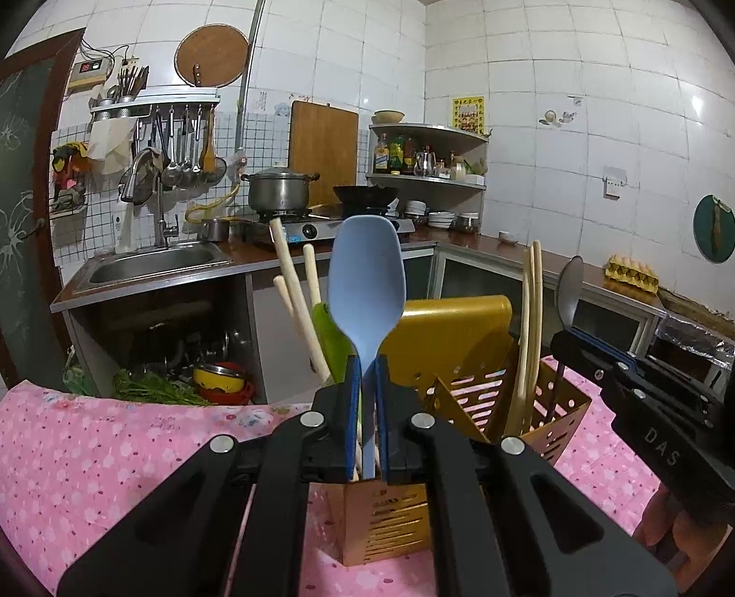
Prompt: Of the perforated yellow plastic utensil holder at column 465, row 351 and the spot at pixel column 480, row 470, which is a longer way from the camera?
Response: The perforated yellow plastic utensil holder at column 465, row 351.

